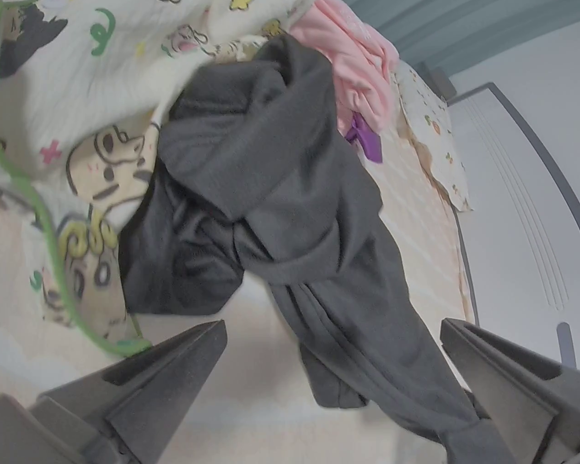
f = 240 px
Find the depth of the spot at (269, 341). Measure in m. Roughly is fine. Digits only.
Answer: 0.15
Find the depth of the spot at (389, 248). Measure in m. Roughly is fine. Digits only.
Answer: 0.19
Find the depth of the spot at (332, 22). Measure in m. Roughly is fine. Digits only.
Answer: 0.18
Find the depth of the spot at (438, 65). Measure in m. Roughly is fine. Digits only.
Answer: 1.11
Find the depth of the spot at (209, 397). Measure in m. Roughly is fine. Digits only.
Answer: 0.12
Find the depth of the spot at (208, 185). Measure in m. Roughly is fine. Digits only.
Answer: 0.10
